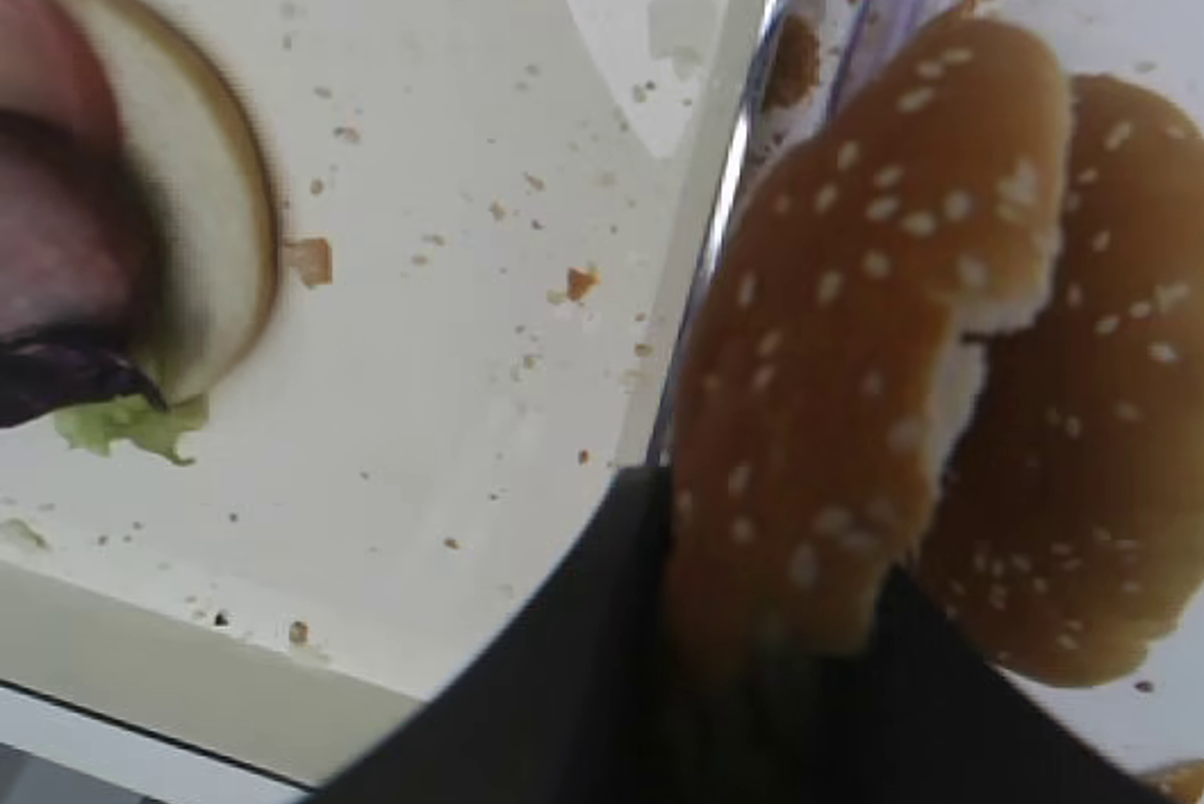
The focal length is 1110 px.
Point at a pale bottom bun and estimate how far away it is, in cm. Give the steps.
Location: (190, 146)
Opposite edges: (136, 2), (229, 371)
Span in pixels = √((229 - 136)² + (371 - 2)²) = 381 px
Real span ≈ 7.4 cm
Depth = focal length × real span / span in pixels = 1110 × 7.4 / 381 = 21.6 cm
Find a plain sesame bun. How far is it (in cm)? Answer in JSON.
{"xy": [1095, 483], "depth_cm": 13.1}
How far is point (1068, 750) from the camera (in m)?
0.070
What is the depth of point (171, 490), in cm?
25.5
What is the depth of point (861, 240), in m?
0.084
